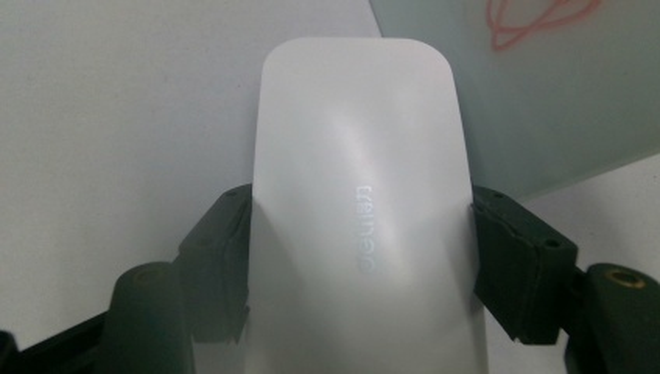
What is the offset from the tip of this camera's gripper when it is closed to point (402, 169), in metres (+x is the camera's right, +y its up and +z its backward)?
(0.010, 0.013, 0.026)

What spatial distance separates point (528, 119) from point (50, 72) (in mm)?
183

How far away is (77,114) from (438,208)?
5.68 inches

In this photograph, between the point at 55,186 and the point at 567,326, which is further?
the point at 55,186

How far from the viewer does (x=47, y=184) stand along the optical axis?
0.421ft

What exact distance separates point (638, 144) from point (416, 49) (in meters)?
0.06

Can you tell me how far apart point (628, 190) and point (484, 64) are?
0.09 meters

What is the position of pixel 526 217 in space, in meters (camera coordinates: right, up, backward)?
(0.046, -0.007, -0.078)

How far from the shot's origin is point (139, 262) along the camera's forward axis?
121 mm

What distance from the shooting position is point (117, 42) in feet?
0.48

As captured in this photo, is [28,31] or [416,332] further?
[28,31]

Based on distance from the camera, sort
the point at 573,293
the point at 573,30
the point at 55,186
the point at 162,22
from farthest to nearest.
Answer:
1. the point at 162,22
2. the point at 55,186
3. the point at 573,30
4. the point at 573,293

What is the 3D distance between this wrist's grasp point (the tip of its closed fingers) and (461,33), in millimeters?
71

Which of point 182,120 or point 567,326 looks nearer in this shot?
point 567,326

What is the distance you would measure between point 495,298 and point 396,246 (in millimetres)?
25

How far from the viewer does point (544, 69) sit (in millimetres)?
93

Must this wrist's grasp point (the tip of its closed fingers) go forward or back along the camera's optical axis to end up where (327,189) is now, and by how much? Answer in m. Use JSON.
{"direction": "back", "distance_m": 0.027}

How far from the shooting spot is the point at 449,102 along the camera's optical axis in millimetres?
94

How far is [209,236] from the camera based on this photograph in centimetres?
7.1

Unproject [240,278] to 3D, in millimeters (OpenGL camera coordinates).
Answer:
(-20, -20, -76)

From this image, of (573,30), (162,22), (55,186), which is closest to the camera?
(573,30)

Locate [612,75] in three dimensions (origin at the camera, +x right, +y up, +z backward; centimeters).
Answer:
(6.7, 2.6, -7.9)

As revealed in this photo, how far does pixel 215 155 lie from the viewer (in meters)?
0.13

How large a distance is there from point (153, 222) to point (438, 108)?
106mm

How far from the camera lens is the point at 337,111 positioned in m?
0.09

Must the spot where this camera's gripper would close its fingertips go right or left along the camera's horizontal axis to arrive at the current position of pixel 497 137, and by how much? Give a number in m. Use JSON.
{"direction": "right", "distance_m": 0.045}

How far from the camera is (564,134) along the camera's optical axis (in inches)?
3.52
